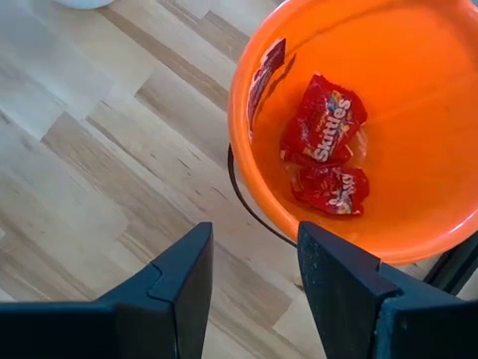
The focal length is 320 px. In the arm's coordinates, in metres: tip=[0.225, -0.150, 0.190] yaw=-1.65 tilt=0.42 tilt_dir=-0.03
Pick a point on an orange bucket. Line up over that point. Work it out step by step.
Orange bucket: pixel (462, 91)
Where the gripper would land: (245, 212)
Offset right in the image ≈ 0.138 m
Offset up in the image ≈ 0.082 m
Image right, in the arm's axes = (cos(yaw), sin(yaw)) = (cos(-1.65), sin(-1.65)) = (-0.079, -0.997)
Image up, in the arm's axes = (-sin(yaw), cos(yaw)) = (0.997, -0.079)
Move = offset right × image right + offset up × image up = 0.138 × (-0.079, -0.997) + 0.082 × (0.997, -0.079) = (0.071, -0.144) m
Target = tip + move = (0.225, -0.150) + (0.071, -0.144) = (0.296, -0.294) m
Distance to move = √(0.071² + (-0.144)²) = 0.161 m
Already lined up (within 0.02 m)? 0.161 ≥ 0.02, so no
